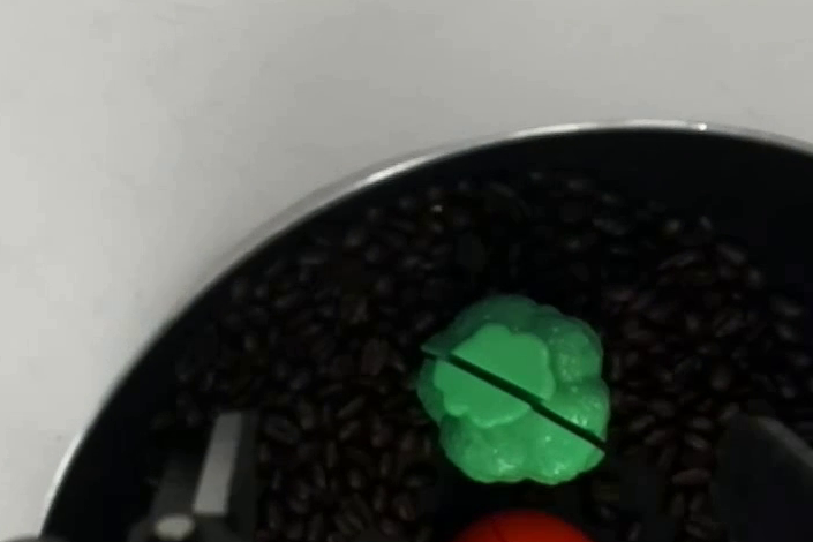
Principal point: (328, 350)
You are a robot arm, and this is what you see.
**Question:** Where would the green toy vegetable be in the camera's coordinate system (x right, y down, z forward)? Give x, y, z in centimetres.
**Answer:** (4.6, -0.3, 20.8)

